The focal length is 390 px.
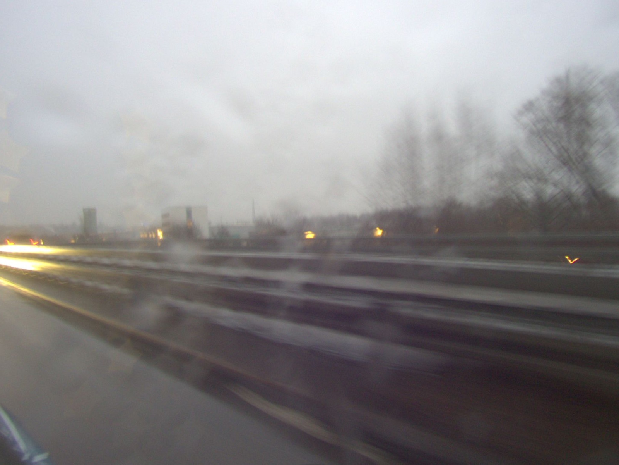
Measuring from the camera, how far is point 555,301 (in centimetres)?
285

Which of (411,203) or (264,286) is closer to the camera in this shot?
(264,286)

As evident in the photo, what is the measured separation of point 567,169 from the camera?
1290 inches

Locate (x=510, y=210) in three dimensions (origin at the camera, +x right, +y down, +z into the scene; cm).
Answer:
(1068, -109, 2028)

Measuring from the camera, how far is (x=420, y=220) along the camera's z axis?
76.5ft

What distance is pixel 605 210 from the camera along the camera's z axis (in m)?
29.3

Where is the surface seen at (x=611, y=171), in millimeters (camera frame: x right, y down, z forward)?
(22218, -4346, 28095)

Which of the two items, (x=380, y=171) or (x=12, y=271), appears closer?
(x=12, y=271)

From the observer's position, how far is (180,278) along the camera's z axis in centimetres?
741

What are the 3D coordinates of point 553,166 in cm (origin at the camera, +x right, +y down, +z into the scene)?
(1867, -492, 2925)

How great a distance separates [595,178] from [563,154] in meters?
2.99

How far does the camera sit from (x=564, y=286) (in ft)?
8.99

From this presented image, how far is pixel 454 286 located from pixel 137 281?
624cm

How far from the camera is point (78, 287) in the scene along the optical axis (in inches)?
434

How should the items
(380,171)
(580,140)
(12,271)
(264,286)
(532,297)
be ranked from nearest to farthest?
(532,297) → (264,286) → (12,271) → (380,171) → (580,140)

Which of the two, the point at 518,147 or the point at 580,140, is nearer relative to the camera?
the point at 518,147

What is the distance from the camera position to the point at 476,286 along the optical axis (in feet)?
10.3

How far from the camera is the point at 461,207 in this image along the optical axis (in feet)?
73.4

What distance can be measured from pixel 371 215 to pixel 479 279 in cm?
1954

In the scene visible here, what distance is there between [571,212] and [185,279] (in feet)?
118

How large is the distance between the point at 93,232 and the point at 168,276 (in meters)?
55.5

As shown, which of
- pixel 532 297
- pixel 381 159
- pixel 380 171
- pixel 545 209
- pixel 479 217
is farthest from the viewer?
pixel 545 209

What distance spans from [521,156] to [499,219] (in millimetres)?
3354
